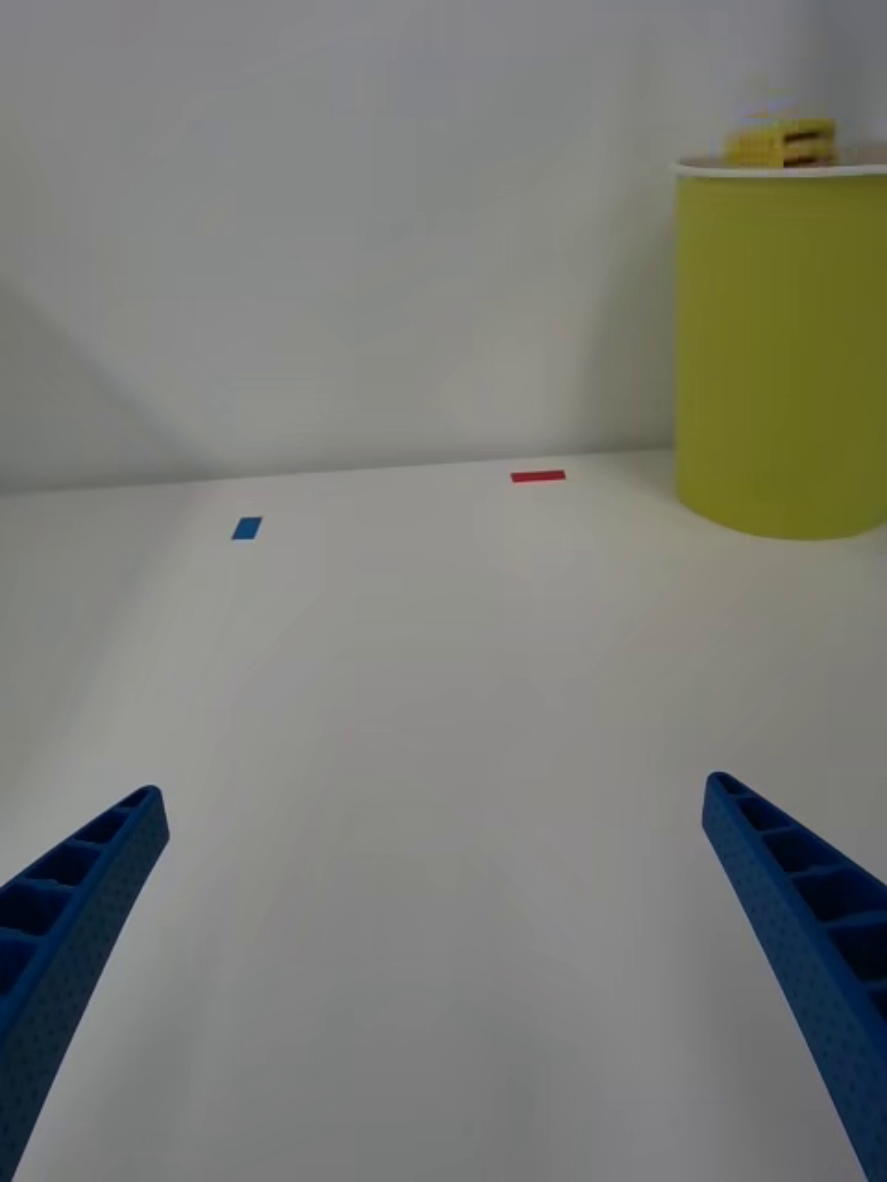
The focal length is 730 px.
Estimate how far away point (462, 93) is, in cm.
52.5
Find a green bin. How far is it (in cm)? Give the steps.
Position in the image: (777, 351)
Opposite edges: (780, 119), (780, 538)
Apparent size = 538 − 119 = 419 px
Real size ≈ 27.5 cm
Depth = focal length × real size / apparent size = 730 × 27.5 / 419 = 47.9 cm
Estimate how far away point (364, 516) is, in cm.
58.8
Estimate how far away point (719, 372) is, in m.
0.47
